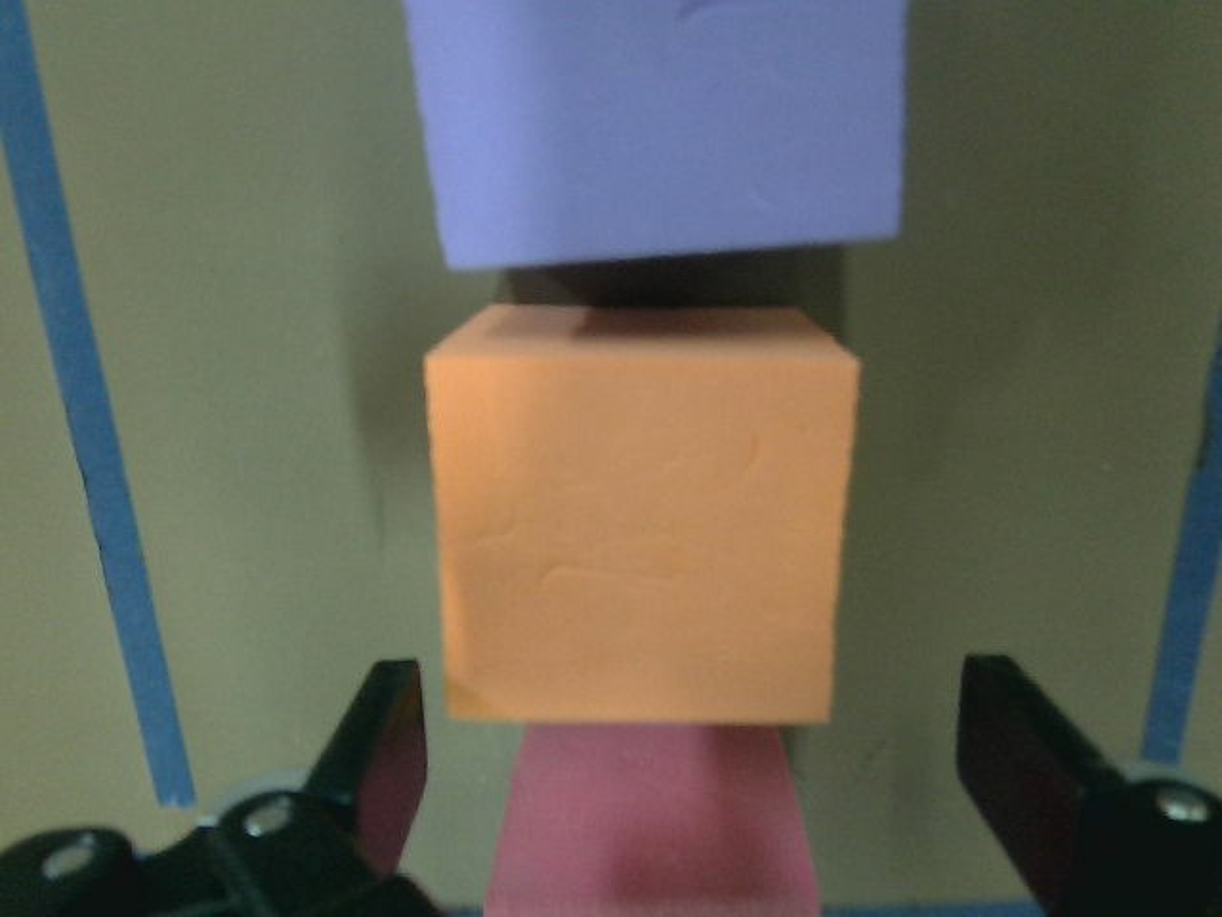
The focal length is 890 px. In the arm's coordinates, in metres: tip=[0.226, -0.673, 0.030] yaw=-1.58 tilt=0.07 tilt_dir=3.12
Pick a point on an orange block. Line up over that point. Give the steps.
Orange block: at (642, 463)
Spot straight below the gripper: (690, 672)
Gap right in the picture ≈ -0.008 m
Gap up in the picture ≈ 0.044 m
Picture right, in the arm's axes = (cos(yaw), sin(yaw)) = (cos(-1.58), sin(-1.58)) = (-0.009, -1.000)
Picture up, in the arm's axes = (-sin(yaw), cos(yaw)) = (1.000, -0.009)
Move = gap right * picture right + gap up * picture up = -0.008 * (-0.009, -1.000) + 0.044 * (1.000, -0.009) = (0.044, 0.008) m
Goal = tip + move = (0.226, -0.673) + (0.044, 0.008) = (0.270, -0.665) m
Length of the move = sqrt(0.044^2 + 0.008^2) = 0.045 m
Lined up before moving (within 0.02 m)? 0.045 >= 0.02, so no
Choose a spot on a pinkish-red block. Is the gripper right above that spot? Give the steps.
Pinkish-red block: at (631, 820)
Spot straight below the gripper: (690, 672)
Gap right in the picture ≈ -0.012 m
Gap up in the picture ≈ -0.037 m
Picture right, in the arm's axes = (cos(yaw), sin(yaw)) = (cos(-1.58), sin(-1.58)) = (-0.009, -1.000)
Picture up, in the arm's axes = (-sin(yaw), cos(yaw)) = (1.000, -0.009)
Move = gap right * picture right + gap up * picture up = -0.012 * (-0.009, -1.000) + (-0.037) * (1.000, -0.009) = (-0.037, 0.012) m
Goal = tip + move = (0.226, -0.673) + (-0.037, 0.012) = (0.189, -0.661) m
Length of the move = sqrt((-0.037)^2 + 0.012^2) = 0.039 m
Lined up (within 0.02 m)? 0.039 >= 0.02, so no
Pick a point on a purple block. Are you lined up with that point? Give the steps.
Purple block: at (600, 128)
Spot straight below the gripper: (690, 672)
Gap right in the picture ≈ -0.013 m
Gap up in the picture ≈ 0.090 m
Picture right, in the arm's axes = (cos(yaw), sin(yaw)) = (cos(-1.58), sin(-1.58)) = (-0.009, -1.000)
Picture up, in the arm's axes = (-sin(yaw), cos(yaw)) = (1.000, -0.009)
Move = gap right * picture right + gap up * picture up = -0.013 * (-0.009, -1.000) + 0.090 * (1.000, -0.009) = (0.090, 0.012) m
Goal = tip + move = (0.226, -0.673) + (0.090, 0.012) = (0.316, -0.661) m
Length of the move = sqrt(0.090^2 + 0.012^2) = 0.091 m
Lined up (within 0.02 m)? 0.091 >= 0.02, so no
